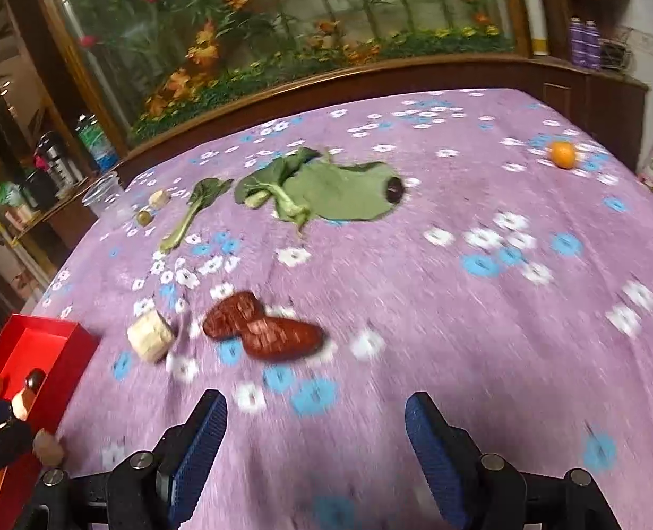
<question>What's the depth of the point at [192, 480] in this frame? Tell me briefly.</question>
<answer>About 6.7 centimetres.</answer>
<question>What's the depth of the point at [119, 456] in this frame? Tell me briefly.</question>
<answer>About 16.3 centimetres.</answer>
<question>What's the depth of the point at [118, 117] in this frame? Tell me briefly.</question>
<answer>About 119.8 centimetres.</answer>
